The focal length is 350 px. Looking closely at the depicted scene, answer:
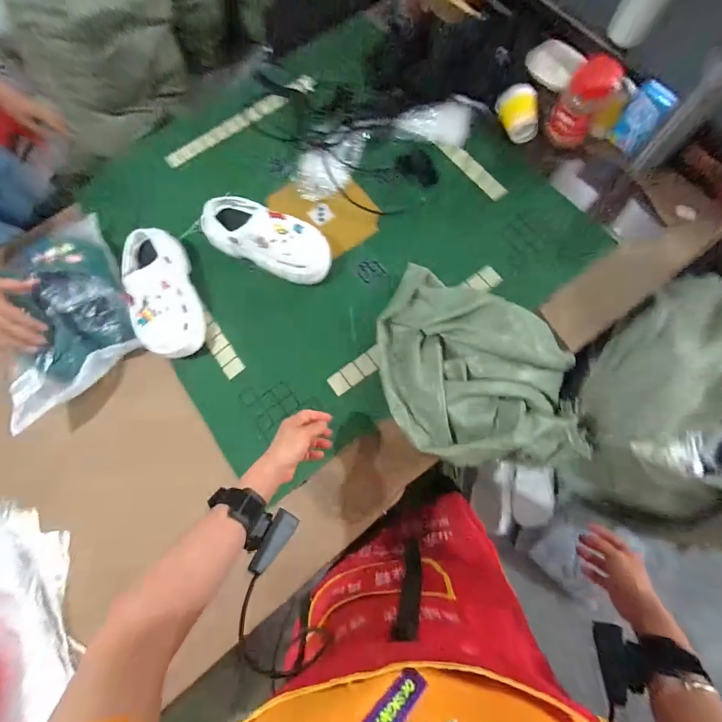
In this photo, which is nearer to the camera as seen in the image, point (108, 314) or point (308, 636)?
point (308, 636)

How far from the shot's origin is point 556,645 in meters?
1.158

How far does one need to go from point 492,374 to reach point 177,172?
81.5 cm

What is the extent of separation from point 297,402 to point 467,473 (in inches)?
31.94

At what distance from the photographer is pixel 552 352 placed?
24.89 inches

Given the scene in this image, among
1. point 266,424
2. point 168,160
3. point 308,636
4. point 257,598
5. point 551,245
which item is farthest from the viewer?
point 168,160

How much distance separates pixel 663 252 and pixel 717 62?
322 millimetres

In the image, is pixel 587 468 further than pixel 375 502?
Yes

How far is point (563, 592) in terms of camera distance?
114.1 cm

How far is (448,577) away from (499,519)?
2.593 feet

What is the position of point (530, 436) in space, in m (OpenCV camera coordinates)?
(0.291, 0.130, 0.607)

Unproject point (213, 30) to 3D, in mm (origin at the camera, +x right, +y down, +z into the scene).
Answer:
(-686, -1538, 1638)

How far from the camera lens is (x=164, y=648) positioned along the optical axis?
28.4 centimetres

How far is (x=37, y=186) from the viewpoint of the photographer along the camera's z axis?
911 millimetres

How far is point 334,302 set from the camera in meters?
0.704

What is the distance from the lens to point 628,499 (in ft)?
3.149

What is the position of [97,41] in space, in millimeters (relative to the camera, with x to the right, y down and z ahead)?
(-967, -1173, 1291)

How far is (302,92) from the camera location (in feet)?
2.734

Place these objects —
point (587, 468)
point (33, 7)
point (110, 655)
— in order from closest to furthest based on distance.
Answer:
point (110, 655)
point (587, 468)
point (33, 7)

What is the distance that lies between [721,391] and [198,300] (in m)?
1.224

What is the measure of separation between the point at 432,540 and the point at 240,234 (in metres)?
0.671

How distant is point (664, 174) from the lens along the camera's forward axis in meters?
0.734

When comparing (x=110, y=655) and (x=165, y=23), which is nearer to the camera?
(x=110, y=655)
